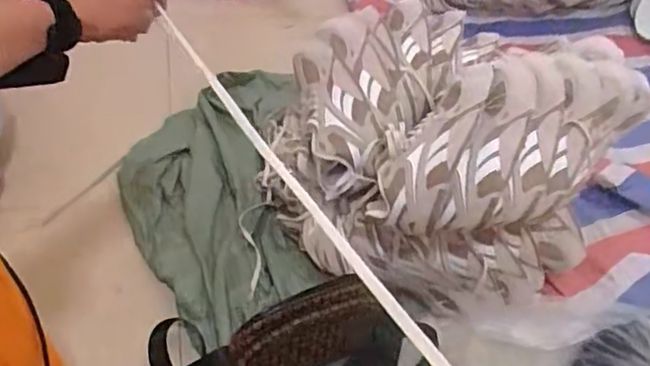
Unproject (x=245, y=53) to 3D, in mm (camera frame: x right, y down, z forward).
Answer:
(-215, -352, 1660)

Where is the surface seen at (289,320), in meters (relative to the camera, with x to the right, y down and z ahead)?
(-0.044, 0.173, 0.778)

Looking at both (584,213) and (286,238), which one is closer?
(286,238)

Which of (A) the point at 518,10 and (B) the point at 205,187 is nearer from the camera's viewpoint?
(B) the point at 205,187

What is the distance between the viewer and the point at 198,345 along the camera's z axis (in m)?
0.913

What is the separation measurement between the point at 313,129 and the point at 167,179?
0.371m

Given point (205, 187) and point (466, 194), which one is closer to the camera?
point (466, 194)

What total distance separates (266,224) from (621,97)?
0.586 meters

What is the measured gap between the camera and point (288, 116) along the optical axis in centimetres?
107.8

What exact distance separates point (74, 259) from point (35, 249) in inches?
2.92

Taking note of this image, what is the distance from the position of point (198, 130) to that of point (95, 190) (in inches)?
9.06

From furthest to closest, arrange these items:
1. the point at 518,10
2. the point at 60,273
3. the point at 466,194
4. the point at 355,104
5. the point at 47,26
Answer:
1. the point at 518,10
2. the point at 60,273
3. the point at 355,104
4. the point at 466,194
5. the point at 47,26

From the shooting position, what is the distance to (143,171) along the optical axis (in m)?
1.128

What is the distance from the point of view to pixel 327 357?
0.902 metres

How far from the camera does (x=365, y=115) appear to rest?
865 millimetres

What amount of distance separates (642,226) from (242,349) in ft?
2.678

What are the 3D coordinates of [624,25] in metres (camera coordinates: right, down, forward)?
(0.809, -0.427, 1.710)

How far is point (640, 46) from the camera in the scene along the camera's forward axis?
1626 millimetres

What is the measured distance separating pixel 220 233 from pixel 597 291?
0.643 metres

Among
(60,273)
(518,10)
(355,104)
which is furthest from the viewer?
(518,10)

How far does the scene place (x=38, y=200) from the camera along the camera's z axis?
3.612ft

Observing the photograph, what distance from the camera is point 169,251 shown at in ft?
3.373

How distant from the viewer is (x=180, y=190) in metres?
1.152
